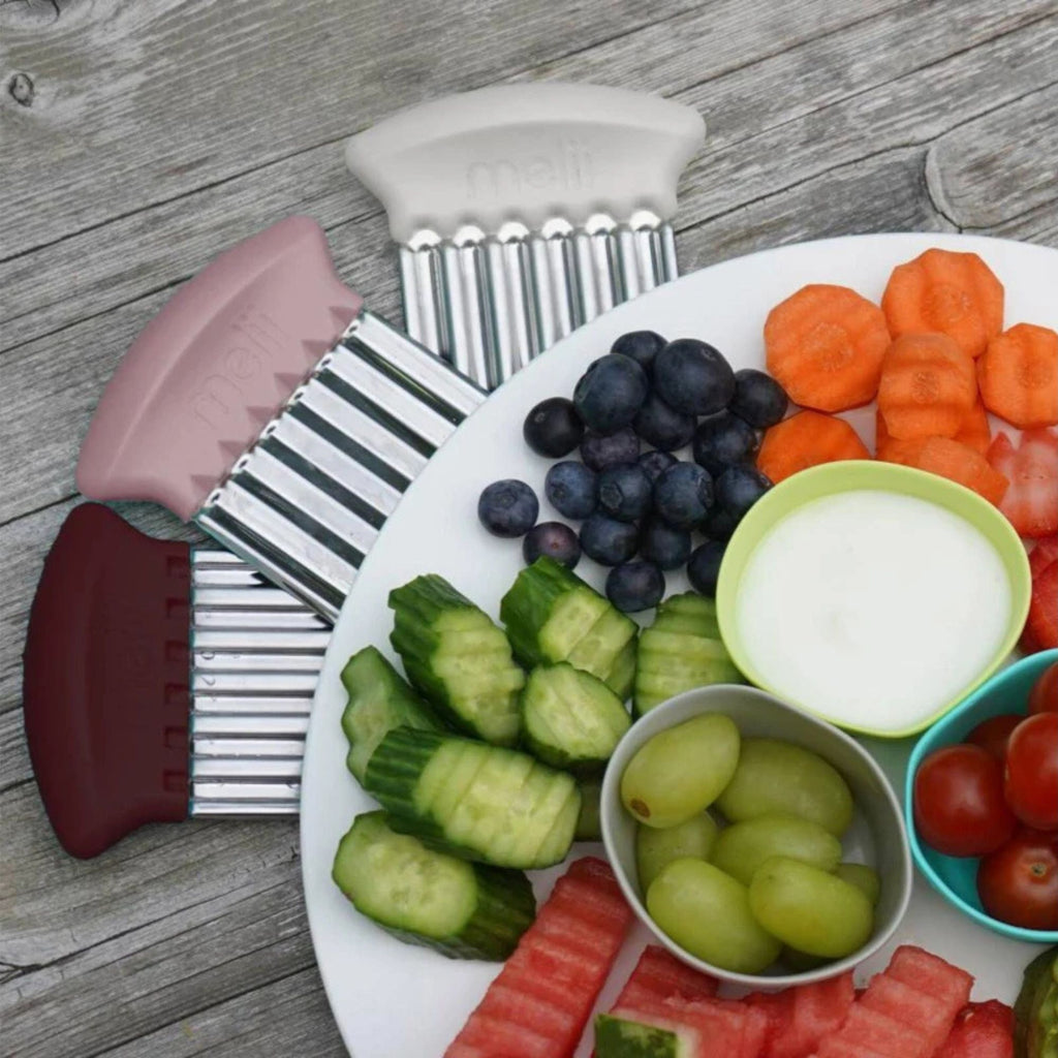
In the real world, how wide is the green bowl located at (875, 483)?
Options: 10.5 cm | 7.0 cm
7.0 cm
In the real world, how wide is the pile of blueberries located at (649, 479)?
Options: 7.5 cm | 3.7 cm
7.5 cm
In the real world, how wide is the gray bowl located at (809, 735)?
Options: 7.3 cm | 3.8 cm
7.3 cm
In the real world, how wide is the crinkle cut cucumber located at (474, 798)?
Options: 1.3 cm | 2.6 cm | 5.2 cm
2.6 cm
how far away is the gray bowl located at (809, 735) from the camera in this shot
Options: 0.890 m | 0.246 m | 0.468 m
0.468 m
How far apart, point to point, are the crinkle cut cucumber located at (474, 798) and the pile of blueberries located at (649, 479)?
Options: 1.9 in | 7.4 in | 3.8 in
3.8 in
